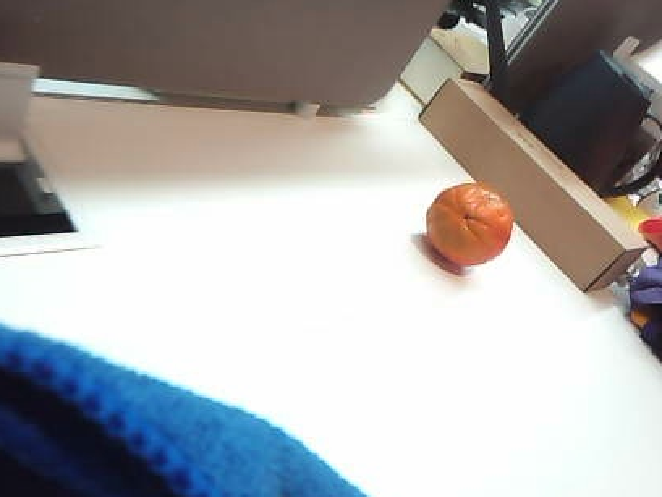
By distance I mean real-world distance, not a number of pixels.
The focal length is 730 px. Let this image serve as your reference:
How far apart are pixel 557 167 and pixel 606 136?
9.5 centimetres

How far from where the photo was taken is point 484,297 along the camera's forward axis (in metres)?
0.673

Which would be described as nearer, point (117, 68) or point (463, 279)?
point (117, 68)

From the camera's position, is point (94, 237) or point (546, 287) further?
point (546, 287)

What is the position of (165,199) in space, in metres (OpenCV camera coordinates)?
(-0.120, -0.035, 0.531)

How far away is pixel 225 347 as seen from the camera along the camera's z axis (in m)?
0.453

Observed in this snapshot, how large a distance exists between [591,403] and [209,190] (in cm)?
36.6

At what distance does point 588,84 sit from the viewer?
2.940 feet

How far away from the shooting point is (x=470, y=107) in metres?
0.872

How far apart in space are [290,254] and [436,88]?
470 mm

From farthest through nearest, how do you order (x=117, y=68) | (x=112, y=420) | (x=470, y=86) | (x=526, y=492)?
1. (x=470, y=86)
2. (x=117, y=68)
3. (x=526, y=492)
4. (x=112, y=420)

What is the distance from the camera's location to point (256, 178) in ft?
2.031

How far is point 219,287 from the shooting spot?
19.33 inches

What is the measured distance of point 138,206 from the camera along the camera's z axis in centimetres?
51.0

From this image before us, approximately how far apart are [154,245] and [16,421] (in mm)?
405

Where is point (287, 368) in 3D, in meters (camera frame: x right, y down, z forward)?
(-0.028, 0.076, 0.467)

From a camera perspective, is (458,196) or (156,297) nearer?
(156,297)

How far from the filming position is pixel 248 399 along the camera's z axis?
0.432 metres

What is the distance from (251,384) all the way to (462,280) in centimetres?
29.1

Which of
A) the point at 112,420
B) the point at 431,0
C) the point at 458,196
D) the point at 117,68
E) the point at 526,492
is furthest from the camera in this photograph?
the point at 431,0

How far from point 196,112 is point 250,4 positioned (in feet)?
0.376

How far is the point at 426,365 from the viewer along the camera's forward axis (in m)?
0.549

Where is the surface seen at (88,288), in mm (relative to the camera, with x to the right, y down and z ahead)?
(-143, 24, 430)
